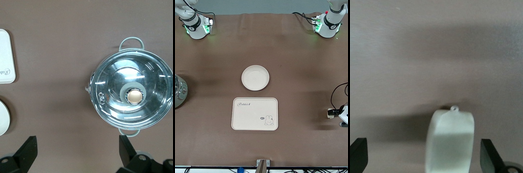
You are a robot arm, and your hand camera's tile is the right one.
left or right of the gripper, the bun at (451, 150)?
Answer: right
